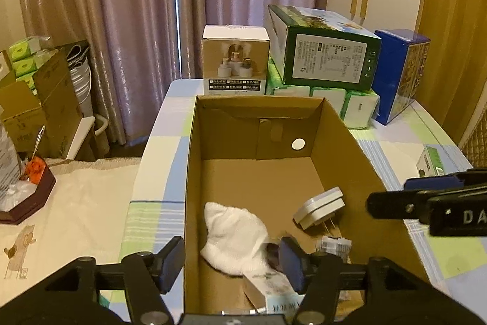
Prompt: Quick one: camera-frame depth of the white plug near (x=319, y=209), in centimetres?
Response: 33.6 cm

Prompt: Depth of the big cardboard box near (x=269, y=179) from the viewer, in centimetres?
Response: 45.4 cm

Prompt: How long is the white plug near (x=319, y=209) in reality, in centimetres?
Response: 7.6 cm

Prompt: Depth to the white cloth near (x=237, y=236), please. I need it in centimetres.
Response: 31.9 cm

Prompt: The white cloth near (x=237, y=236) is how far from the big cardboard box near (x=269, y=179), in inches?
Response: 6.4 in

